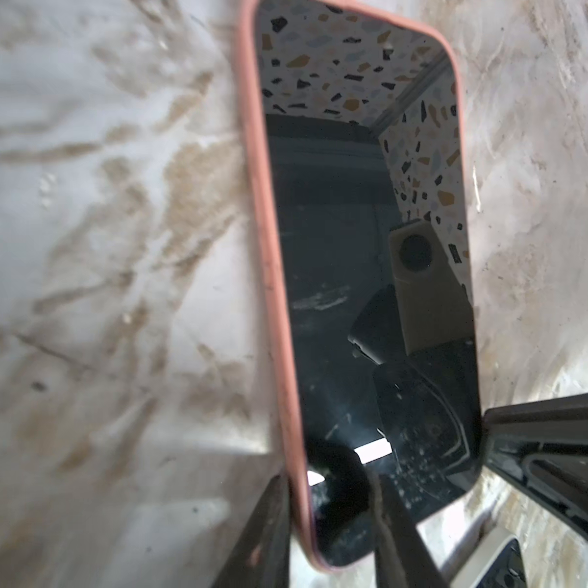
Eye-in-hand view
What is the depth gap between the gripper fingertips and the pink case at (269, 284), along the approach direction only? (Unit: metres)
Approximately 0.022 m.
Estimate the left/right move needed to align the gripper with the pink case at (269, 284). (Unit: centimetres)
1.6 cm to the left, approximately.
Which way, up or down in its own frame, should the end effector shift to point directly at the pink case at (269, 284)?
Shift up.
